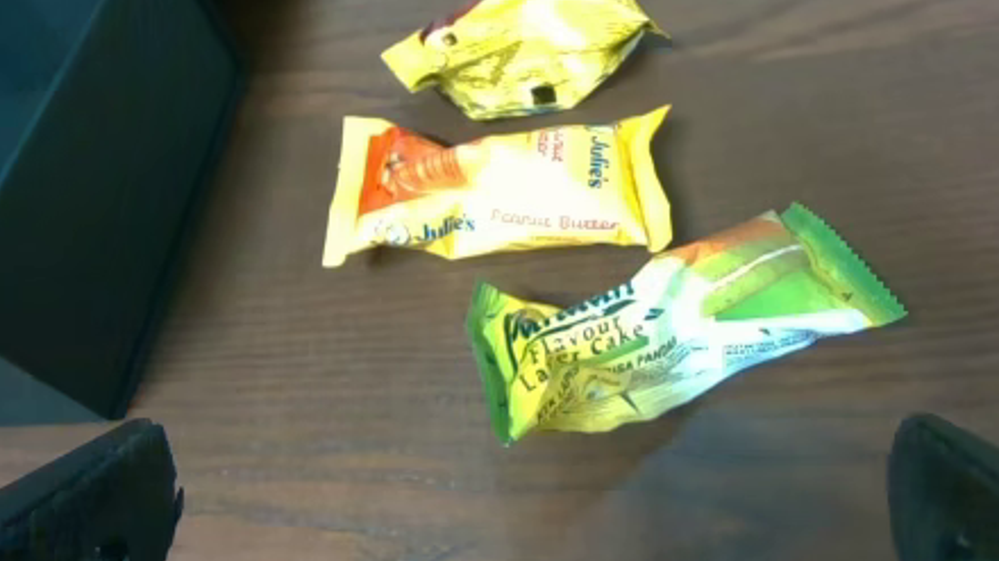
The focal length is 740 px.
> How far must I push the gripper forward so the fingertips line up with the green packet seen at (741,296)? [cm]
10.8 cm
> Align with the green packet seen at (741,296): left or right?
right
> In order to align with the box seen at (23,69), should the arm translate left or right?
left
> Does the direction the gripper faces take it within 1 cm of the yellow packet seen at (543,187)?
no
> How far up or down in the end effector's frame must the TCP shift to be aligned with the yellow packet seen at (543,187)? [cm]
down: 2.7 cm
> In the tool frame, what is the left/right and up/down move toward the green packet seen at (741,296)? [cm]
right: 6.2 cm and down: 3.9 cm
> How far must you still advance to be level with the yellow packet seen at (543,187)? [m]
0.159 m
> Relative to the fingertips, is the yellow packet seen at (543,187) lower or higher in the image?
higher
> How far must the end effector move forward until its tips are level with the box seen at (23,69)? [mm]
277 mm
